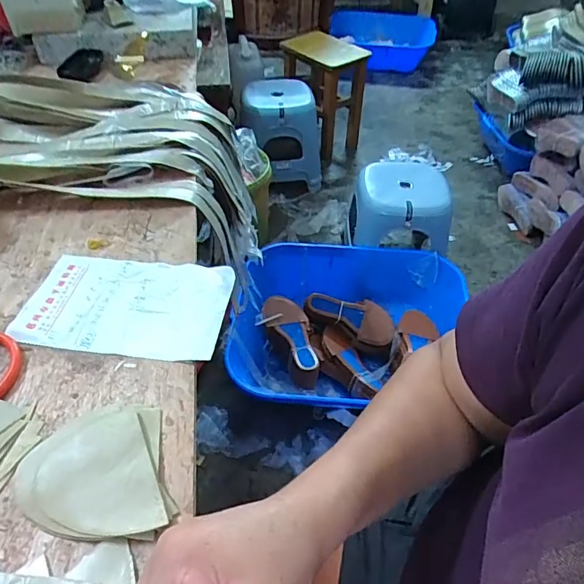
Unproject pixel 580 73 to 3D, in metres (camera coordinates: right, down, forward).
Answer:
(0.903, -0.684, 1.458)

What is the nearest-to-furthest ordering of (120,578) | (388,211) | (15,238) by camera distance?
(120,578)
(15,238)
(388,211)

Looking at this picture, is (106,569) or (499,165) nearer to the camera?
(106,569)

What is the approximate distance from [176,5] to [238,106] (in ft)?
2.220

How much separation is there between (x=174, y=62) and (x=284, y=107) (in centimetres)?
75.6

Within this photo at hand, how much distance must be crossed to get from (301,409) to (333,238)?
682mm

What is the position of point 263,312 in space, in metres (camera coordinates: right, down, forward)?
(-0.077, 0.054, 1.250)

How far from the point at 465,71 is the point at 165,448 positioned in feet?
8.271

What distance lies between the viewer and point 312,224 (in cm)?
169.3

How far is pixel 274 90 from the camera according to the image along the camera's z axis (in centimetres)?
172.2

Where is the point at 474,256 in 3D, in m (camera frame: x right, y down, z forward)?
(0.603, -0.119, 1.540)

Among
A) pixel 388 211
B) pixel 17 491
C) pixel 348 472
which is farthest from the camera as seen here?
pixel 388 211

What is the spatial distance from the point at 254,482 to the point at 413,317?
22.37 inches

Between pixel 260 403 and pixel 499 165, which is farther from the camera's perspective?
pixel 499 165

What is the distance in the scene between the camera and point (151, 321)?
1.560 ft

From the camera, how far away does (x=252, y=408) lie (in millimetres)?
1147

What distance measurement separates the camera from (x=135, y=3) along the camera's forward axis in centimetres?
105.1

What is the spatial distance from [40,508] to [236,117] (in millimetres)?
1682

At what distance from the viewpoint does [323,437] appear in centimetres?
112.0

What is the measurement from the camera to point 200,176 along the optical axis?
66.6 centimetres

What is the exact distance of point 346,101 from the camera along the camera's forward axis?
186.5cm

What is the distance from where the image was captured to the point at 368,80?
2413mm
